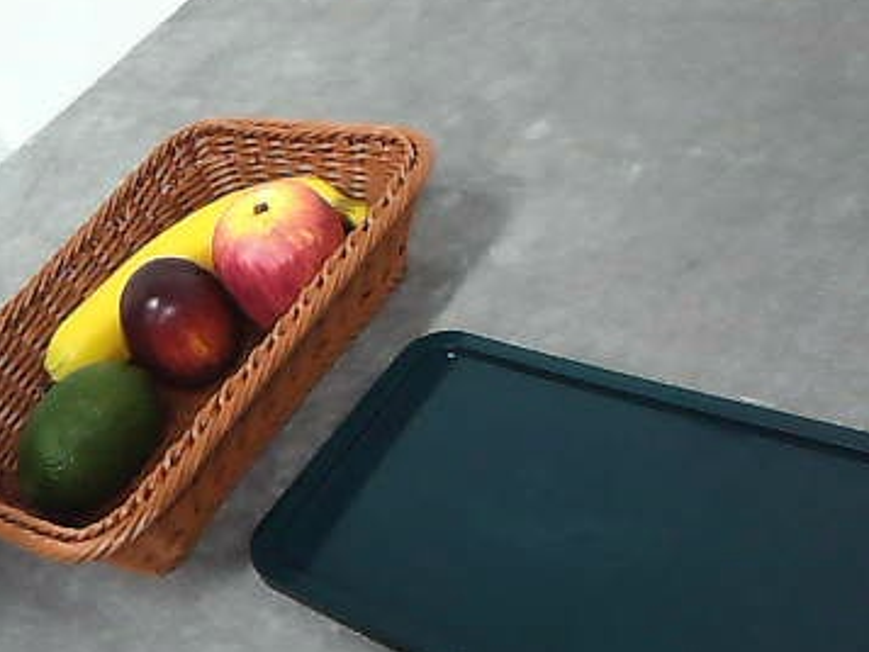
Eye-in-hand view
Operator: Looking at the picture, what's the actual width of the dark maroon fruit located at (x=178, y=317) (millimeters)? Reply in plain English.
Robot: Measured across, the dark maroon fruit located at (x=178, y=317) comes to 58 mm.
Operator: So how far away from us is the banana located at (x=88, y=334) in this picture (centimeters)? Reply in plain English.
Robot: From the lens, the banana located at (x=88, y=334) is about 57.8 cm away.
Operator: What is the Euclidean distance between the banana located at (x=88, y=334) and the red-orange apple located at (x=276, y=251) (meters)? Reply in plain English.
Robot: The segment joining the banana located at (x=88, y=334) and the red-orange apple located at (x=276, y=251) has a length of 0.115 m.
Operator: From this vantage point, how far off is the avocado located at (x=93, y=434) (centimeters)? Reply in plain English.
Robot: The distance between the lens and the avocado located at (x=93, y=434) is 51.6 cm.
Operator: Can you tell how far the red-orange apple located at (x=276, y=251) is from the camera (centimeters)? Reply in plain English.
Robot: In this image, the depth of the red-orange apple located at (x=276, y=251) is roughly 53.8 cm.
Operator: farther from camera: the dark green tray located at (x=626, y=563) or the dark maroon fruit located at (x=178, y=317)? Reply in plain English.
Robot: Comparing how far the dark green tray located at (x=626, y=563) and the dark maroon fruit located at (x=178, y=317) are from the camera, the farther is the dark maroon fruit.
